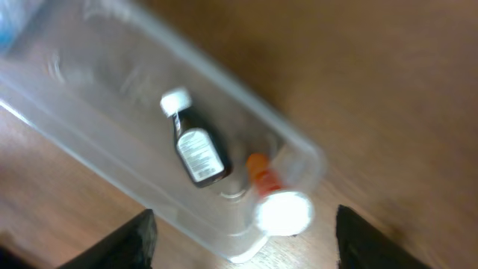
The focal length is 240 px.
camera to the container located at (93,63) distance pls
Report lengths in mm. Looks like 289 millimetres.
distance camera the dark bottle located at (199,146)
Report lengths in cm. Roughly 26.7 centimetres from the viewpoint.
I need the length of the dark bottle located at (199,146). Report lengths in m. close to 0.111 metres
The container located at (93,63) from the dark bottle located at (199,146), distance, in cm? Close to 16.5 centimetres.
